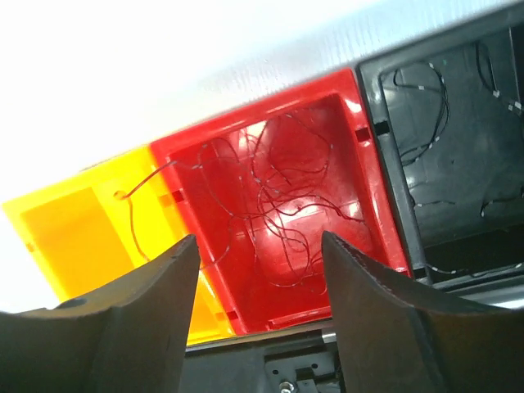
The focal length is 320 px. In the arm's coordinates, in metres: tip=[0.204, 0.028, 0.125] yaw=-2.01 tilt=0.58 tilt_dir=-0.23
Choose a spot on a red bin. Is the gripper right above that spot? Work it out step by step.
Red bin: pixel (281, 171)
Spot straight below the gripper: (281, 180)
Gap right in the image ≈ 0.000 m
Gap up in the image ≈ 0.008 m
Image right, in the arm's axes = (cos(yaw), sin(yaw)) = (cos(-2.01), sin(-2.01)) = (-0.425, -0.905)
Image up, in the arm's axes = (-sin(yaw), cos(yaw)) = (0.905, -0.425)
Move = gap right · image right + gap up · image up = 0.000 · (-0.425, -0.905) + 0.008 · (0.905, -0.425) = (0.007, -0.003) m
Goal = tip + move = (0.204, 0.028) + (0.007, -0.003) = (0.211, 0.025) m
Length of the move = √(0.007² + (-0.003)²) = 0.008 m
Lined up (within 0.02 m)? 0.008 < 0.02, so yes
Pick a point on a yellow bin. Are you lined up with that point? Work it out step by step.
Yellow bin: pixel (74, 224)
Spot straight below the gripper: (281, 180)
Gap right in the image ≈ -0.162 m
Gap up in the image ≈ -0.032 m
Image right, in the arm's axes = (cos(yaw), sin(yaw)) = (cos(-2.01), sin(-2.01)) = (-0.425, -0.905)
Image up, in the arm's axes = (-sin(yaw), cos(yaw)) = (0.905, -0.425)
Move = gap right · image right + gap up · image up = -0.162 · (-0.425, -0.905) + (-0.032) · (0.905, -0.425) = (0.040, 0.160) m
Goal = tip + move = (0.204, 0.028) + (0.040, 0.160) = (0.244, 0.188) m
Length of the move = √(0.040² + 0.160²) = 0.165 m
Lined up (within 0.02 m)? 0.165 ≥ 0.02, so no
